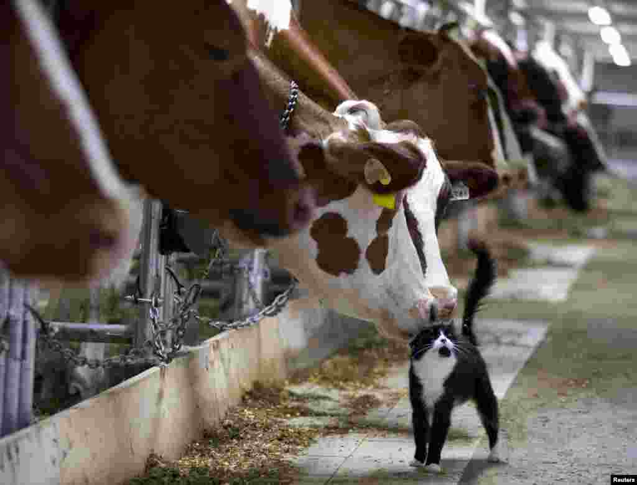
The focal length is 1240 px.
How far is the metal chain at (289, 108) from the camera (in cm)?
462.5
